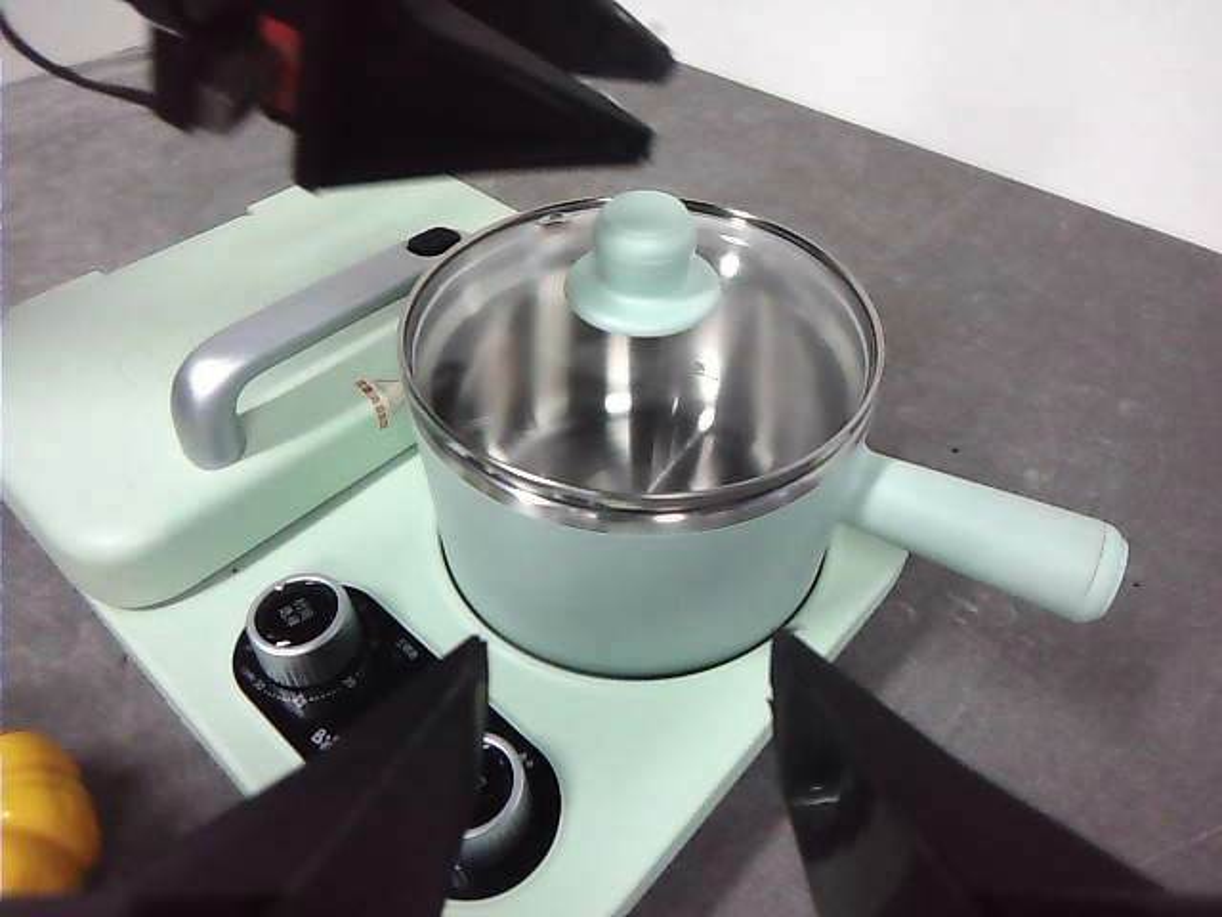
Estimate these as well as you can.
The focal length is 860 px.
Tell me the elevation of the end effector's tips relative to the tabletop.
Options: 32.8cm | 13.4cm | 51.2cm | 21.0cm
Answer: 21.0cm
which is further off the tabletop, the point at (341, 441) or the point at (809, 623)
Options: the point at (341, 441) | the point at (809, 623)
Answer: the point at (341, 441)
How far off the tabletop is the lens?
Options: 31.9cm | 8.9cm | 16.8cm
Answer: 31.9cm
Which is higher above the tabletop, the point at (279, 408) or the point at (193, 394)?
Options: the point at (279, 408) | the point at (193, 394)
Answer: the point at (193, 394)
